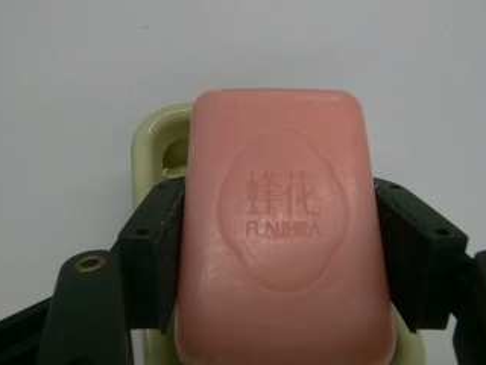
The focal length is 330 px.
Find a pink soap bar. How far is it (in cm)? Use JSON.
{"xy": [283, 297], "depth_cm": 6.7}
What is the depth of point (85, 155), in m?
0.163
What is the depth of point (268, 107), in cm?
8.2
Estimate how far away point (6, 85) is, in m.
0.182
